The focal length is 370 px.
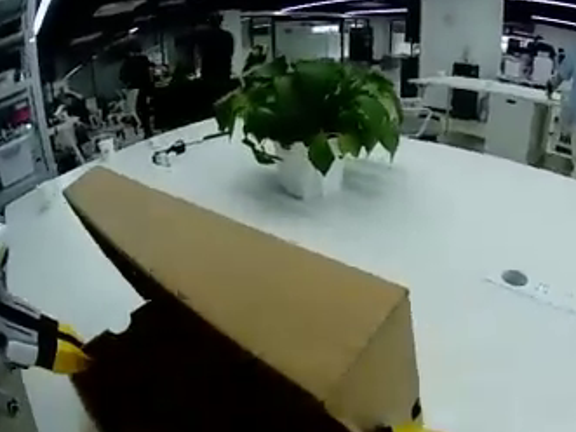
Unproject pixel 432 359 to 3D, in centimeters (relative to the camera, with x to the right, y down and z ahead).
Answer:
(15.0, 15.3, 34.7)

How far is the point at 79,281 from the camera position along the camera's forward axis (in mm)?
598

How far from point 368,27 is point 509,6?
250.5 centimetres

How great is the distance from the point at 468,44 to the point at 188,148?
16.539ft

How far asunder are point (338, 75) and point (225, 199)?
36.9 centimetres

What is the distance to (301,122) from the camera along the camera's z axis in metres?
0.64

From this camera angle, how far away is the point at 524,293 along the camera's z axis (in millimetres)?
411

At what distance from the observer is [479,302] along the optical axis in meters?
0.41

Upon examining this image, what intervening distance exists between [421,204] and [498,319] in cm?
34.3

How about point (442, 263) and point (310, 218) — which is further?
point (310, 218)

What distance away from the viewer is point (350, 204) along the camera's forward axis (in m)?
0.72

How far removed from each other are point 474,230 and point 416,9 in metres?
6.04

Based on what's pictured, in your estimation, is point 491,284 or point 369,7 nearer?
point 491,284

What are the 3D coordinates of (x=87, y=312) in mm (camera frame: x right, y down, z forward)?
(-327, 136, 509)

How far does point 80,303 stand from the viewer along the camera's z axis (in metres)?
0.53

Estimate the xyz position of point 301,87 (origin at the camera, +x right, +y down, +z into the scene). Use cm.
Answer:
(1.6, -21.9, 60.5)

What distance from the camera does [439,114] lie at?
439.7cm

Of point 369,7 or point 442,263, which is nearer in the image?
point 442,263

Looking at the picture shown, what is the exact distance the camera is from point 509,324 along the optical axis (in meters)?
0.37

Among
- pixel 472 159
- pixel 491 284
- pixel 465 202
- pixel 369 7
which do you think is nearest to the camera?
pixel 491 284

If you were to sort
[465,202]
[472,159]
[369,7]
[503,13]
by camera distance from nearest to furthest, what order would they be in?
[465,202] < [472,159] < [503,13] < [369,7]

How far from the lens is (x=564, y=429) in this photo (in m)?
0.23

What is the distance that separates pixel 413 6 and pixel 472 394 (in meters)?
6.49
